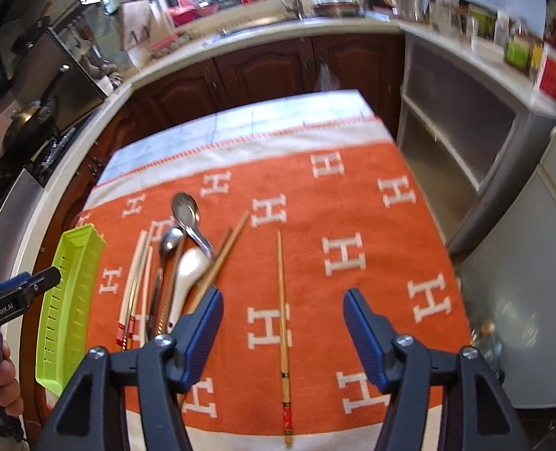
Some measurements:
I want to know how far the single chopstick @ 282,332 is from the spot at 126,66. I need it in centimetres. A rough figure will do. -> 122 centimetres.
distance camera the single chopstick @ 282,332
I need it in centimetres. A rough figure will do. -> 23 centimetres.
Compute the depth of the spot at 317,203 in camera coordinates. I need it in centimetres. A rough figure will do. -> 31 centimetres.
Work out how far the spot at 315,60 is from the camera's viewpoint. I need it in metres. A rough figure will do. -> 0.74 metres.
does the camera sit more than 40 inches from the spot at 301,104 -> No.
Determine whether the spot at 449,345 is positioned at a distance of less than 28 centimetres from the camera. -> Yes.
